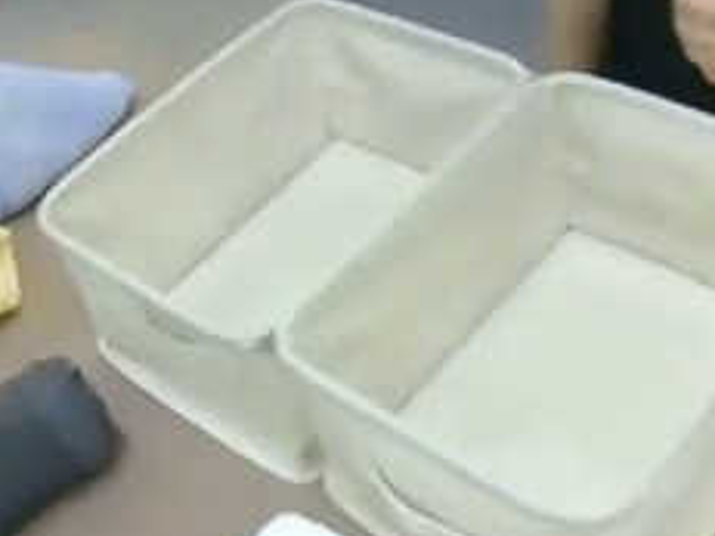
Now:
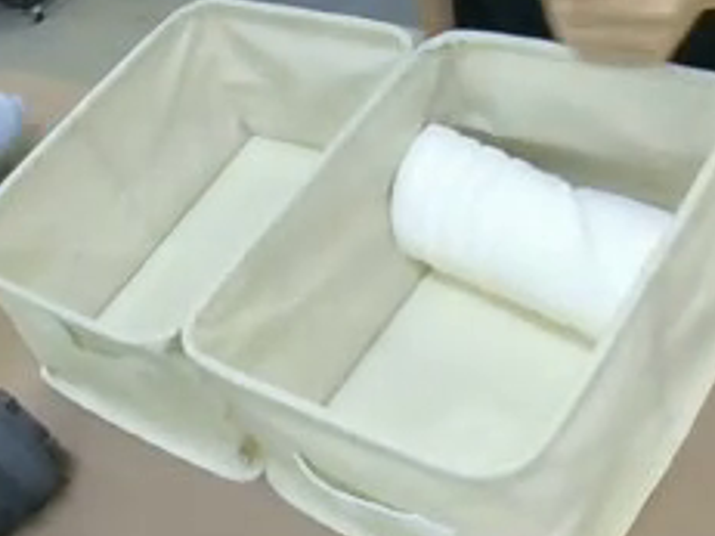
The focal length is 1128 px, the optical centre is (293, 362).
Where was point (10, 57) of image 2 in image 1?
[61, 13]
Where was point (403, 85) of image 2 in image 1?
[514, 118]
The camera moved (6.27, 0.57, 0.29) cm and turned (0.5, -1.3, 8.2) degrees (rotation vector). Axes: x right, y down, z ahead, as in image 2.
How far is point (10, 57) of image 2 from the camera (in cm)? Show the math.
Match in image 1: (61, 13)
Lens distortion: too large to triangulate
Depth by eye ~ 294.6 cm
